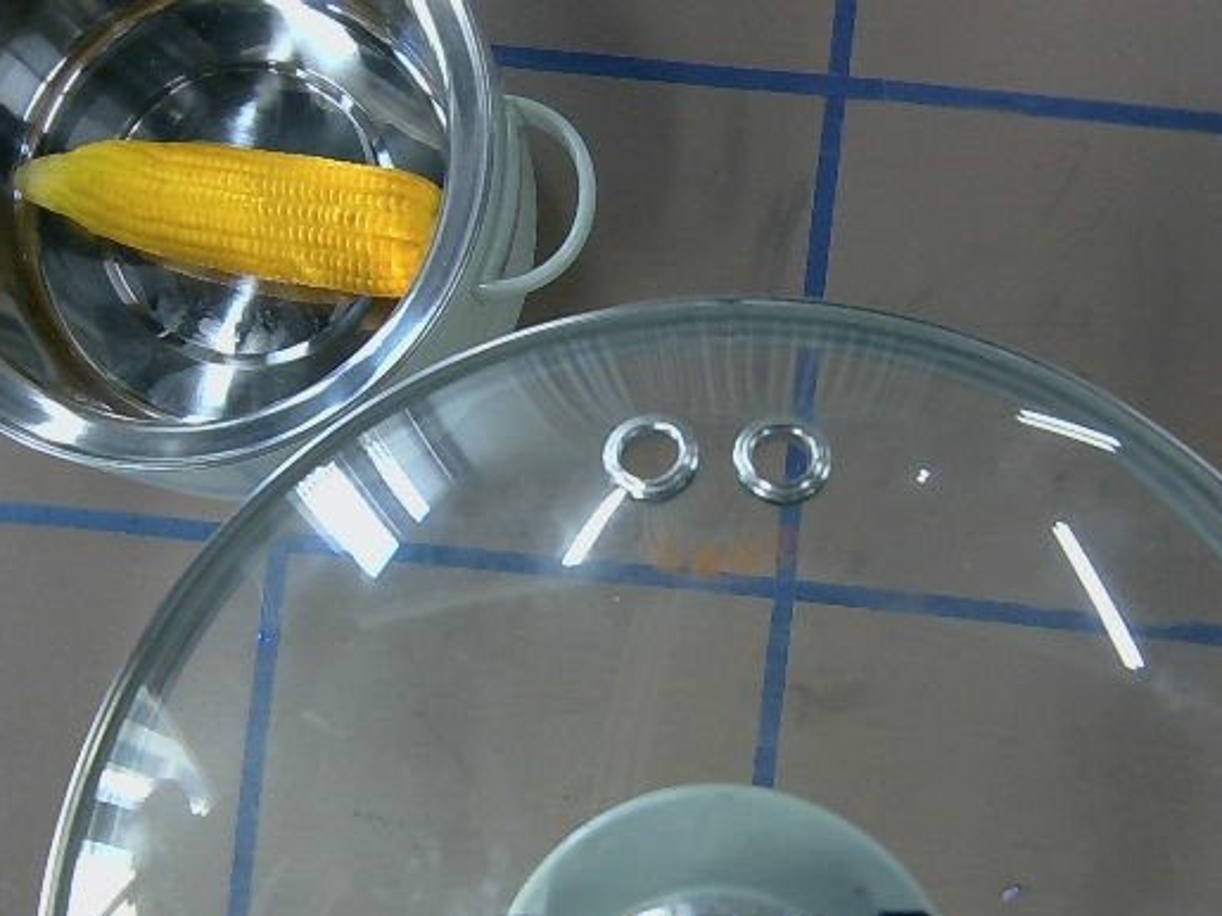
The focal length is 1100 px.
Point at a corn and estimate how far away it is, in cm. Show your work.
Location: (321, 224)
Opposite edges: (215, 267), (233, 148)
Size in pixels = sqrt((233 - 215)^2 + (267 - 148)^2) = 120 px
Real size ≈ 4.8 cm
Distance = focal length * real size / size in pixels = 1100 * 4.8 / 120 = 44.0 cm
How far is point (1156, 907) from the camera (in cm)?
50.7
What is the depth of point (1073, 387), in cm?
21.9
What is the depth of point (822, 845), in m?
0.160
